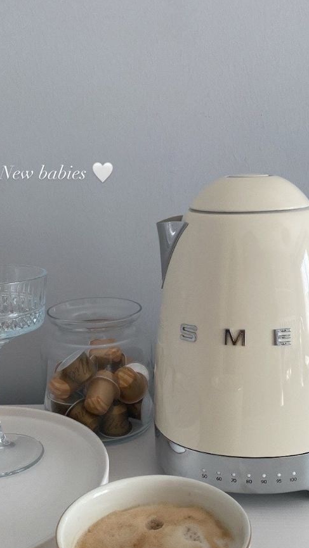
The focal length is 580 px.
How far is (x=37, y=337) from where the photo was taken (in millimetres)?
768

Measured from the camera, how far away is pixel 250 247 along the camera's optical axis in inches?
18.4

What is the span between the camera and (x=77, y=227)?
74 cm

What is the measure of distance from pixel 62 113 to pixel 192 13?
190 mm

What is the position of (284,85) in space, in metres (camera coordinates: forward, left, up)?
(0.70, -0.15, 0.22)

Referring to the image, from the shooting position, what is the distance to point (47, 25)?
704mm

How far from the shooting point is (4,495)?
0.50 metres

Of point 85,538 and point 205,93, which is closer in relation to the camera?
point 85,538

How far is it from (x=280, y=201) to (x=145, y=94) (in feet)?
0.98

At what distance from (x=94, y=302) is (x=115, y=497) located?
0.37m

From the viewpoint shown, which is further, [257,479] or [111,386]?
[111,386]

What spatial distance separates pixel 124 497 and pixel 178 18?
545 mm

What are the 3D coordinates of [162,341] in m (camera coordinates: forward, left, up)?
(0.53, -0.01, -0.06)

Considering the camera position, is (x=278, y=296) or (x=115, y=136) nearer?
(x=278, y=296)

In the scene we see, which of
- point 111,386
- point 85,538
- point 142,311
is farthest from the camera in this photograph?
point 142,311

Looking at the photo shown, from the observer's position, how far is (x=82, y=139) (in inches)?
28.4

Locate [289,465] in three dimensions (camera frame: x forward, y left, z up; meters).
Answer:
(0.48, -0.11, -0.16)

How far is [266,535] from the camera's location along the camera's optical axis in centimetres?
46

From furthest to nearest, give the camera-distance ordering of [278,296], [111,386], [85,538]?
1. [111,386]
2. [278,296]
3. [85,538]

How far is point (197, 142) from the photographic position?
71 cm

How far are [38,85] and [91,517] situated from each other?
0.52m

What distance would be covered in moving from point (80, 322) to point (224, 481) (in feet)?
0.82

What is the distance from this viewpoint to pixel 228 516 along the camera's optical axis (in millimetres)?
363
